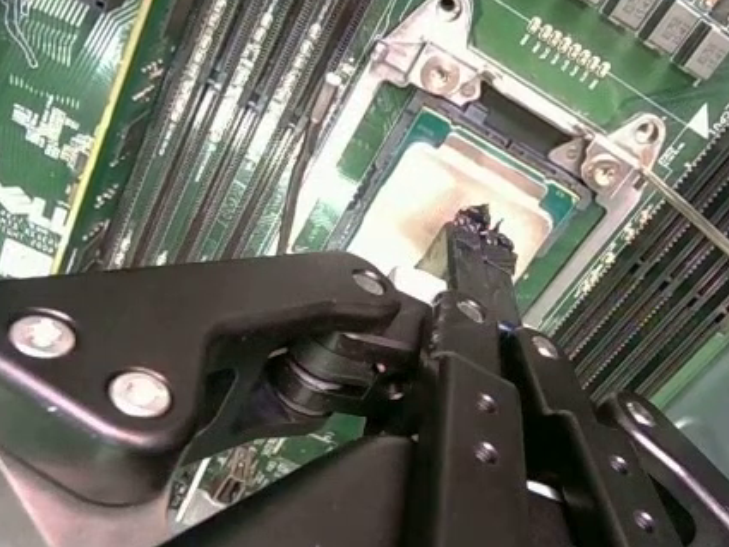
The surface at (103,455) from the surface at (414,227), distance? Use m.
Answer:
0.116 meters
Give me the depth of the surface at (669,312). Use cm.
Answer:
18.3 centimeters
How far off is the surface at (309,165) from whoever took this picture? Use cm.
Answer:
17.2 centimeters
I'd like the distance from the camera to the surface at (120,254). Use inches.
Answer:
7.3 inches
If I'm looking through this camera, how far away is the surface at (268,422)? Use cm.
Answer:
10.7 centimeters
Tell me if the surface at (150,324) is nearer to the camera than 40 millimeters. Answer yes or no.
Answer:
No
